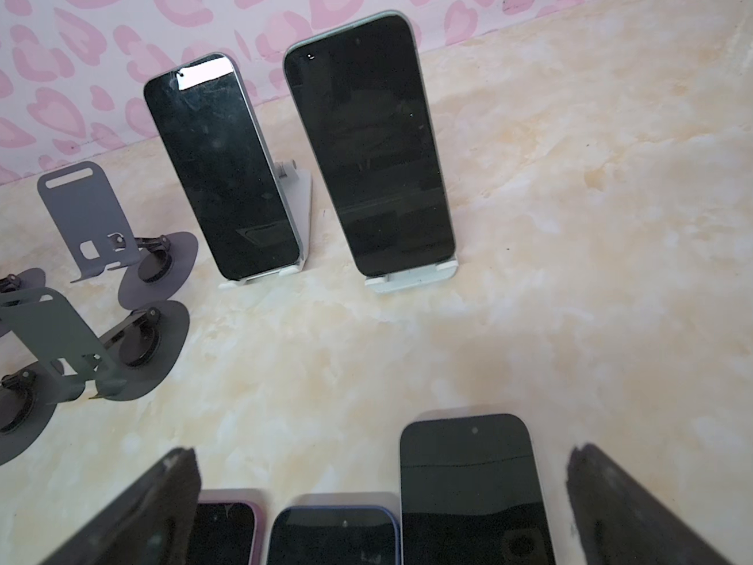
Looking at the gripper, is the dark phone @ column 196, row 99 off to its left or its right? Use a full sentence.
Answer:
The lateral correction needed for the dark phone @ column 196, row 99 is to the left.
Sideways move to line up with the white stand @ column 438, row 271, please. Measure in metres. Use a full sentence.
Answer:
The lateral move that lines the hand up with the white stand @ column 438, row 271 is 0.040 m right.
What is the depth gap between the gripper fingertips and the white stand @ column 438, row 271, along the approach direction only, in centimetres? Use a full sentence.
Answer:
The along-axis distance from the fingertips to the white stand @ column 438, row 271 works out to 17.2 cm.
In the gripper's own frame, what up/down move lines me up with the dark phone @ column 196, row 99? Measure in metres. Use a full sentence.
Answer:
In the gripper's frame, the vertical correction needed to align with the dark phone @ column 196, row 99 is 0.055 m up.
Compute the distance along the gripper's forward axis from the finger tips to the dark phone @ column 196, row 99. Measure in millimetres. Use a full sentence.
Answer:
Ignoring sideways offset, the dark phone @ column 196, row 99 is ahead of the fingertips along the tool axis by 217 mm.
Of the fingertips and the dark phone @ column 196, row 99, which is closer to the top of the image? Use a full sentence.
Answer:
The dark phone @ column 196, row 99 is nearer the top of the image than the fingertips.
